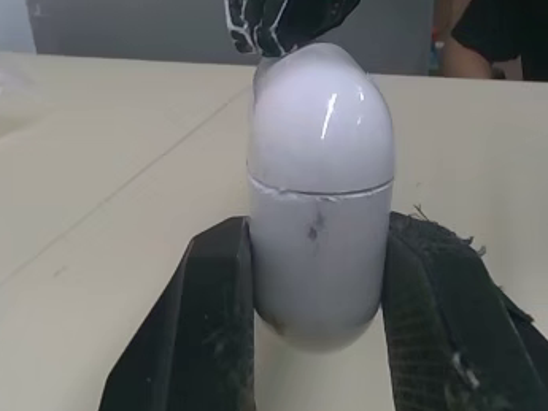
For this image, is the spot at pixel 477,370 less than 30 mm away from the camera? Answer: no
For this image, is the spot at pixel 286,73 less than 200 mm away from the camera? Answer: yes
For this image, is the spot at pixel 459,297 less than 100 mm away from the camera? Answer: yes
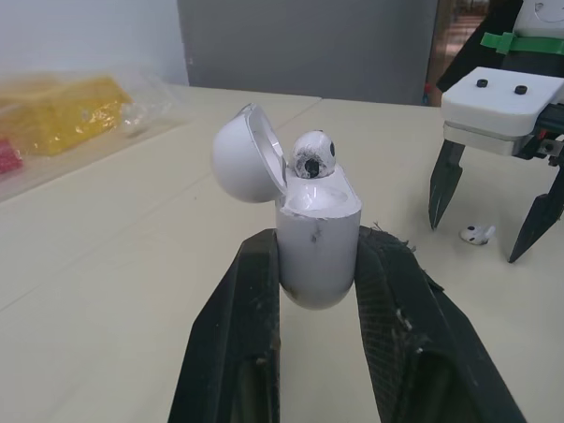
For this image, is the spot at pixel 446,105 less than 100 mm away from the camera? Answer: no
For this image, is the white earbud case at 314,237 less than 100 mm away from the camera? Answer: yes
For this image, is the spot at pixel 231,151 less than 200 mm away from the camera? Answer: yes
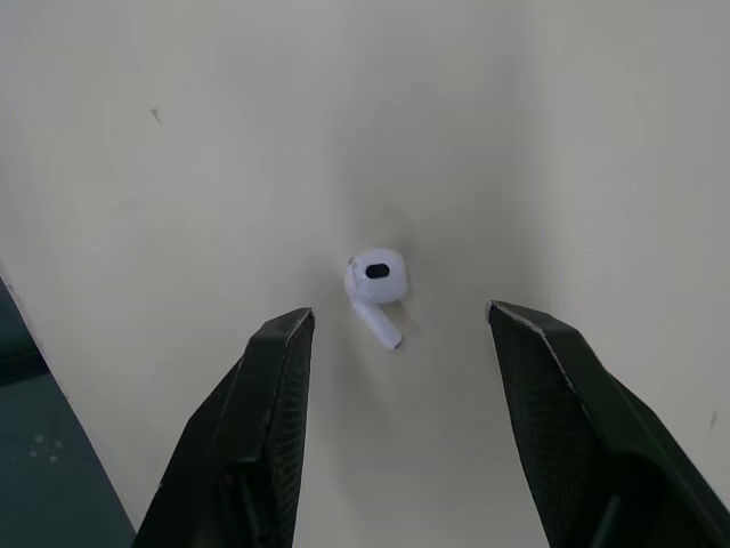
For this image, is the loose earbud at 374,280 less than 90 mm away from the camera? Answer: no
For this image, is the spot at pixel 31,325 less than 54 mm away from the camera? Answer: no
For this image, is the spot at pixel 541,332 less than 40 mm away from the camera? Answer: no
